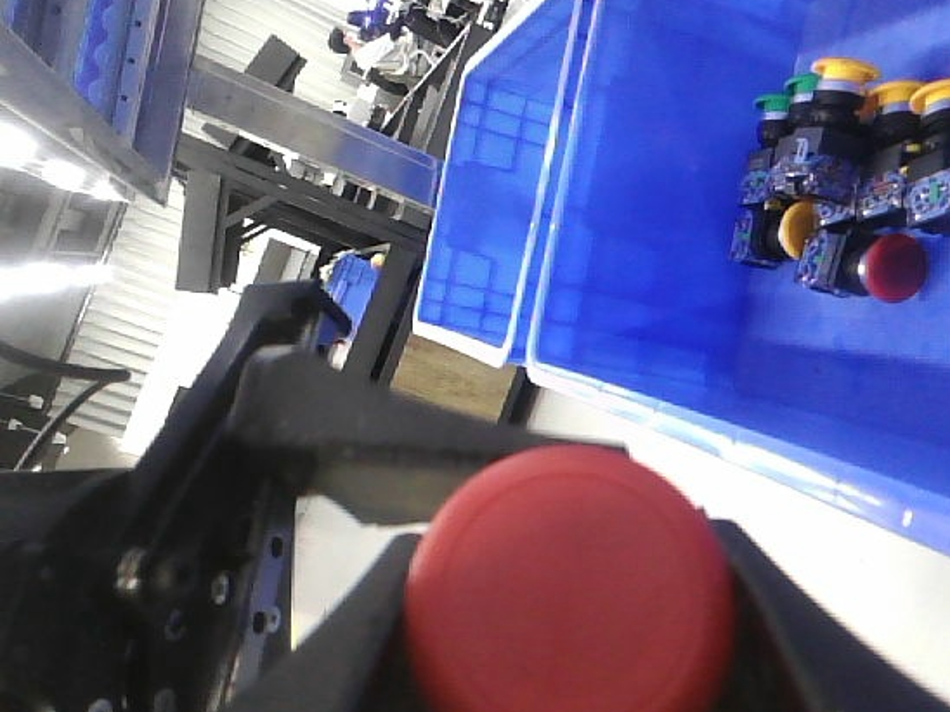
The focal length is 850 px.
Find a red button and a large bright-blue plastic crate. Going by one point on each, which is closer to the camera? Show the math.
Red button: at (572, 610), depth ≈ 9.4 cm
Large bright-blue plastic crate: at (475, 305), depth ≈ 103.7 cm
Comparison: 9.4 < 103.7
Answer: red button
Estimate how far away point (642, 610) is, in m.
0.094
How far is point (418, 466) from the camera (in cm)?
15.2
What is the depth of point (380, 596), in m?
0.093
